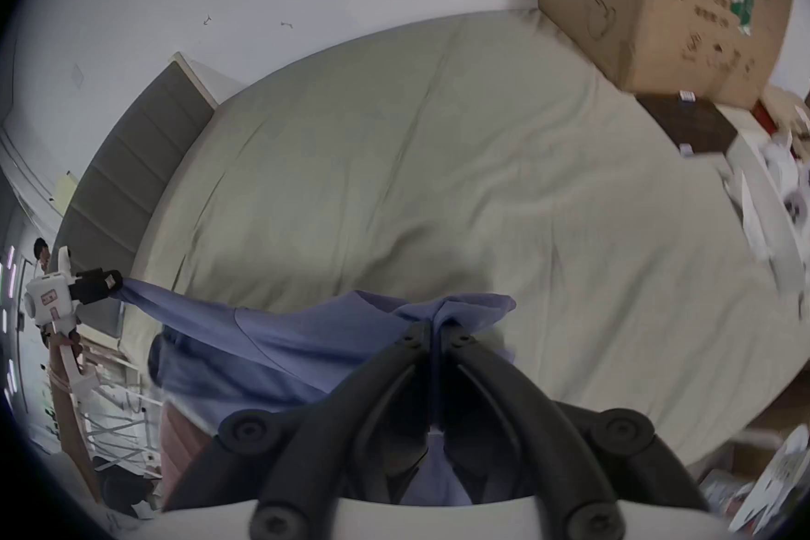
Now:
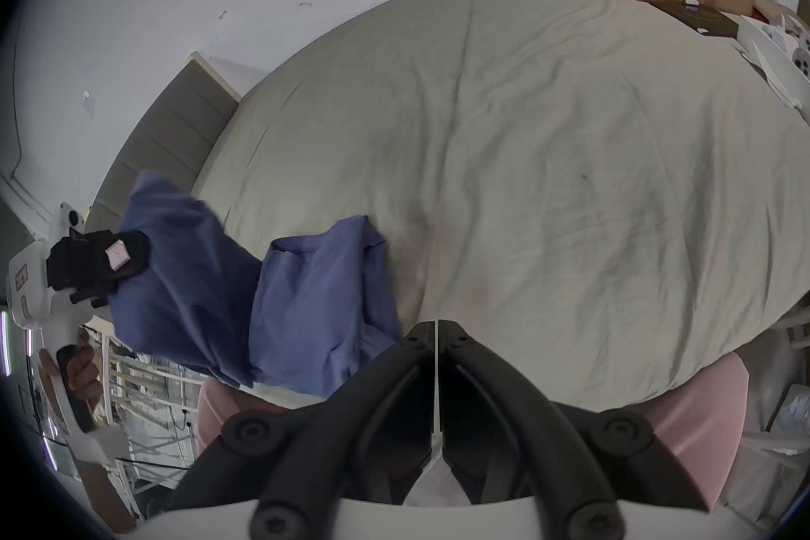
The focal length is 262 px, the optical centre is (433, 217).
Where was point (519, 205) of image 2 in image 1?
hidden
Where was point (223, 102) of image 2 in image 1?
[198, 109]
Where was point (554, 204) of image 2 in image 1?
hidden
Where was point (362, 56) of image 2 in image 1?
[316, 117]
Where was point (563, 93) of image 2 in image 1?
[472, 249]
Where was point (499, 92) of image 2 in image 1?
[410, 231]
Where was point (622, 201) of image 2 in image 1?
hidden
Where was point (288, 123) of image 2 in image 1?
[239, 179]
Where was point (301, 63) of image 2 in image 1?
[271, 92]
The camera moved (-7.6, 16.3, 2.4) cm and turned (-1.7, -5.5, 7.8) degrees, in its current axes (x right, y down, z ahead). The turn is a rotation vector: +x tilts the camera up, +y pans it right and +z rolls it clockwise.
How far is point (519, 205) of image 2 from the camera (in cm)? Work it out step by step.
Same point in image 1: hidden, so can't triangulate
Depth ≈ 21.9 cm
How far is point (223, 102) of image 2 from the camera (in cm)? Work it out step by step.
Same point in image 1: (198, 109)
Lens distortion: too large to triangulate
Depth ≈ 89.8 cm
